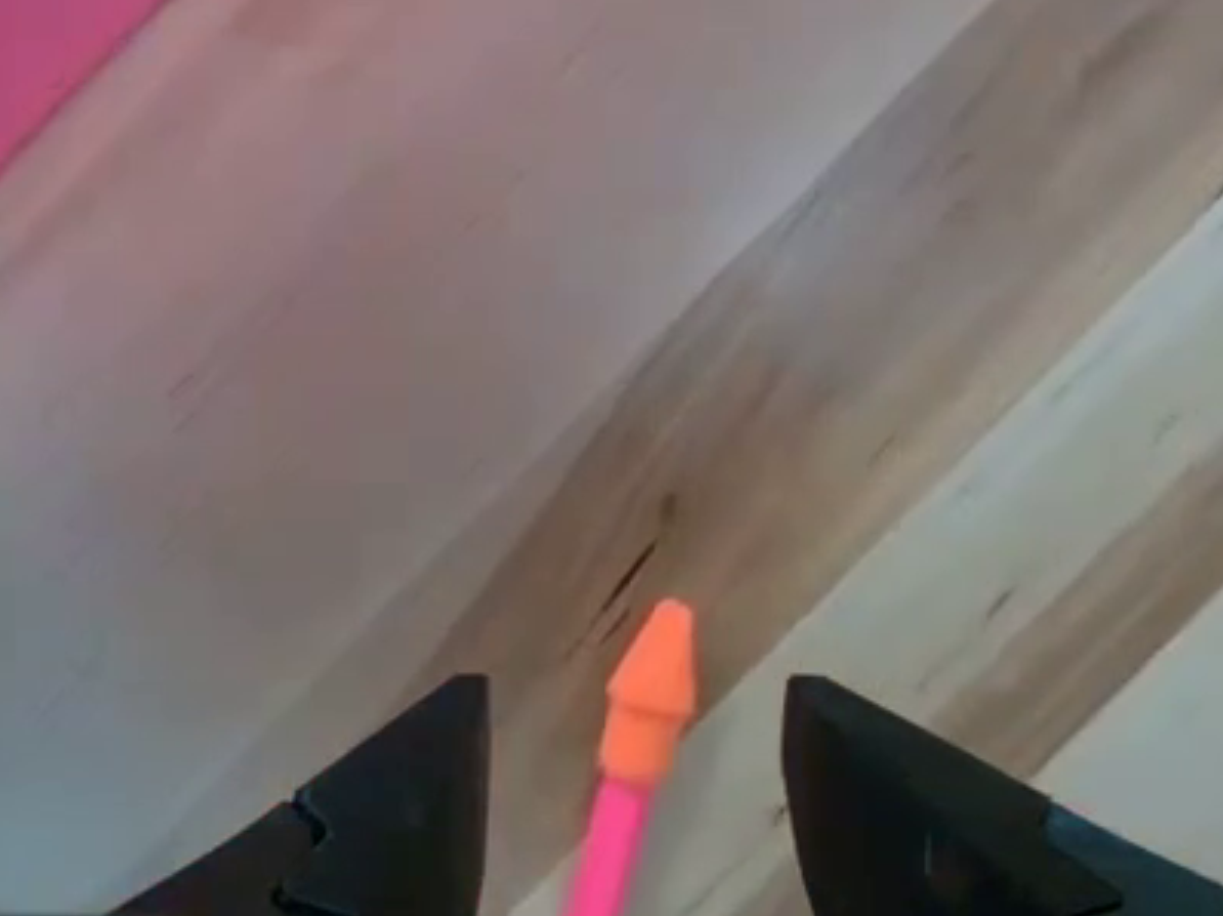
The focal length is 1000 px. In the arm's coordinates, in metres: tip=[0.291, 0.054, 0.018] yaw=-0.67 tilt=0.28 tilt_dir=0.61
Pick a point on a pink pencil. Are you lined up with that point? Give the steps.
Pink pencil: at (594, 886)
Spot straight below the gripper: (617, 671)
Offset right in the picture ≈ -0.003 m
Offset up in the picture ≈ -0.032 m
Picture right, in the arm's axes = (cos(yaw), sin(yaw)) = (cos(-0.67), sin(-0.67)) = (0.784, -0.621)
Picture up, in the arm's axes = (-sin(yaw), cos(yaw)) = (0.621, 0.784)
Move = offset right × picture right + offset up × picture up = -0.003 × (0.784, -0.621) + (-0.032) × (0.621, 0.784) = (-0.022, -0.023) m
New position = tip + move = (0.291, 0.054) + (-0.022, -0.023) = (0.269, 0.031) m
Distance to move = √((-0.022)² + (-0.023)²) = 0.032 m
Lined up (within 0.02 m)? 0.032 ≥ 0.02, so no
